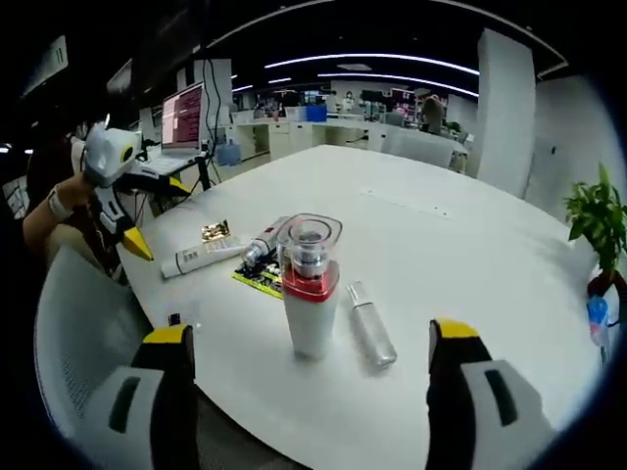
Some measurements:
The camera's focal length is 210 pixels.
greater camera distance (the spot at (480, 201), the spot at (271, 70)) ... The spot at (271, 70)
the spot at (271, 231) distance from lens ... 36 cm
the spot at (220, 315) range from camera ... 25 cm
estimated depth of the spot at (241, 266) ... 33 cm
